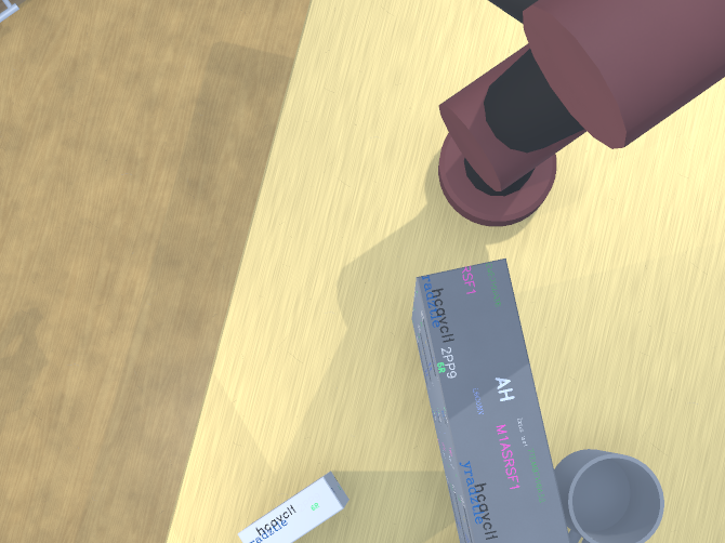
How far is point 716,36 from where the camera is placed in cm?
46.3

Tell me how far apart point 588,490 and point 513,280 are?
7.19 inches

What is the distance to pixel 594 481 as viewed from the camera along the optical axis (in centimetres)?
93.1

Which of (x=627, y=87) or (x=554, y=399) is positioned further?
(x=554, y=399)

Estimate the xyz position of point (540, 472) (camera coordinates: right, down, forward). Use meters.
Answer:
(0.101, 0.114, 0.647)

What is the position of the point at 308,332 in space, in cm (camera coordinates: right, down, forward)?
(-4.5, 5.1, 95.8)

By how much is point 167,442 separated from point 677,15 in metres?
1.47

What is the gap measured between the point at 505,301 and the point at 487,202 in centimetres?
28.2

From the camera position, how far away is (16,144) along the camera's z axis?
187.4cm

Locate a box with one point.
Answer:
[492,436]

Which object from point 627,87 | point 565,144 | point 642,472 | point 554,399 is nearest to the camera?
point 627,87

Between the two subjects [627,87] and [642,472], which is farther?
[642,472]

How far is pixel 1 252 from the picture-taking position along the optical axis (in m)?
1.85

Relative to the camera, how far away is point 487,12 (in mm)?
987

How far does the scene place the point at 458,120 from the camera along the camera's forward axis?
763mm

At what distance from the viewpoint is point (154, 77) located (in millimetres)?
1880

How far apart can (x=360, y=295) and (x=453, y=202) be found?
11.0cm

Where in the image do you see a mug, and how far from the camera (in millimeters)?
(608, 501), 929 millimeters

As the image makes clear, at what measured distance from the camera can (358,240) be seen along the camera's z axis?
96.6cm
